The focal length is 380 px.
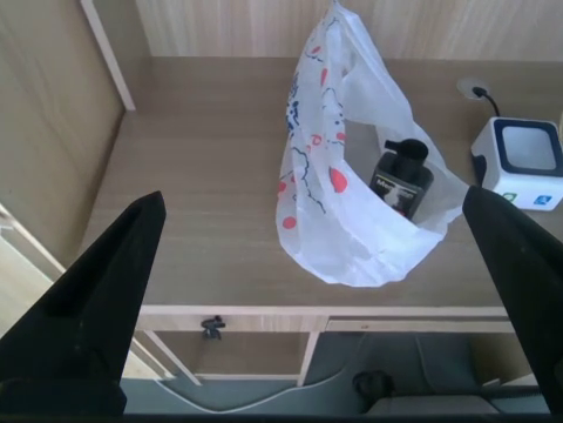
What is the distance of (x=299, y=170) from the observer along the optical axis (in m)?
0.49

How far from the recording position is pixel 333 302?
0.46 m

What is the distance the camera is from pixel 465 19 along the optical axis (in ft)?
2.22

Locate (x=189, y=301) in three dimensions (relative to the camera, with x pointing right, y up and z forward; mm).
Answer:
(-109, -106, 457)

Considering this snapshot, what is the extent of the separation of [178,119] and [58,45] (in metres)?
0.20

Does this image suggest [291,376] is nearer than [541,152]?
No

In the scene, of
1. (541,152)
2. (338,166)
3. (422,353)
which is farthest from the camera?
(422,353)

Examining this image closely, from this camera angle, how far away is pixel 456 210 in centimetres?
48.1

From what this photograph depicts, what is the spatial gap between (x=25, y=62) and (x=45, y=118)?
6.2 centimetres

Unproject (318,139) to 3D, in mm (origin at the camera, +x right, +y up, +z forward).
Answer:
(40, 80, 447)

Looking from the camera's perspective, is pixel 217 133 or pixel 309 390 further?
pixel 309 390

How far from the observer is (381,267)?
1.395 ft

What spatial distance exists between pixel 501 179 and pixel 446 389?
792 mm

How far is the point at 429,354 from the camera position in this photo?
3.720 ft

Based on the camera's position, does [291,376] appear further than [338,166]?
Yes

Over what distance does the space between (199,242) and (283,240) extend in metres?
0.11

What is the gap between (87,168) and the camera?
0.55 metres

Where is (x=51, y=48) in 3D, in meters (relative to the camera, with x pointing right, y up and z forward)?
(-0.270, 0.190, 0.457)

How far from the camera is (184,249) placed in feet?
1.63

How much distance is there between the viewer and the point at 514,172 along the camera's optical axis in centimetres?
51.5

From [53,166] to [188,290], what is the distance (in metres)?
0.22

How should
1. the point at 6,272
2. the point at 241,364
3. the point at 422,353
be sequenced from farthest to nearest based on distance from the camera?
1. the point at 422,353
2. the point at 241,364
3. the point at 6,272

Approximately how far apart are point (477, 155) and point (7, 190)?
1.961 feet
